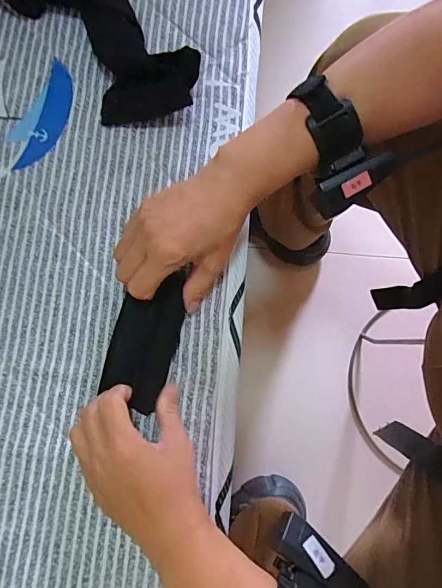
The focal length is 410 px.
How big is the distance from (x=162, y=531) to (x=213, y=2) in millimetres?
466

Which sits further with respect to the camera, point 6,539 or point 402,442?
point 402,442

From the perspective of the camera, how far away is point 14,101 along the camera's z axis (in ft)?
1.25

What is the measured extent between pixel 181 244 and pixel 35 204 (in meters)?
0.16

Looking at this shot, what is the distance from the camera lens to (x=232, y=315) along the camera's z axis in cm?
35.8

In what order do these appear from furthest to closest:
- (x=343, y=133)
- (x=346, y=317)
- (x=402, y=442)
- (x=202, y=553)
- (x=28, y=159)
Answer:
(x=346, y=317) > (x=402, y=442) > (x=28, y=159) > (x=343, y=133) > (x=202, y=553)

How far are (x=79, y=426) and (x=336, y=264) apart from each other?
62.8 centimetres

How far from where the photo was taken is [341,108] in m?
0.30

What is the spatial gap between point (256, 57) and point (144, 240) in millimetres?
236

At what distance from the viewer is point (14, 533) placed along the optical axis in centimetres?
32.3

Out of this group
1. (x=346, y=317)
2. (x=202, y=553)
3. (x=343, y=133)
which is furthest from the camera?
(x=346, y=317)

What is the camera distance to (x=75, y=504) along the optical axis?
12.98 inches

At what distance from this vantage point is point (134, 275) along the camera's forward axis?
1.031 ft

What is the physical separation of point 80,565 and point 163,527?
9.7 centimetres

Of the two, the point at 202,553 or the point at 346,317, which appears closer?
the point at 202,553

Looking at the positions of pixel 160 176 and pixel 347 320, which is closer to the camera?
pixel 160 176

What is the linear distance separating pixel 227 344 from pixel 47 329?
6.10 inches

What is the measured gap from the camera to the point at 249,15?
1.332 ft

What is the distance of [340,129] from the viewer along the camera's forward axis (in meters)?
0.30

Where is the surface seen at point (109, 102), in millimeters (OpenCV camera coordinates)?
(-104, -181, 375)

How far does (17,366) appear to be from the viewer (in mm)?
345

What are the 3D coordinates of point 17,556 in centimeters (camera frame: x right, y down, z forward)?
(-15.6, 20.0, 32.0)

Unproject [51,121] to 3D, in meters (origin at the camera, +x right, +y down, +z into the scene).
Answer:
(-0.160, -0.163, 0.376)
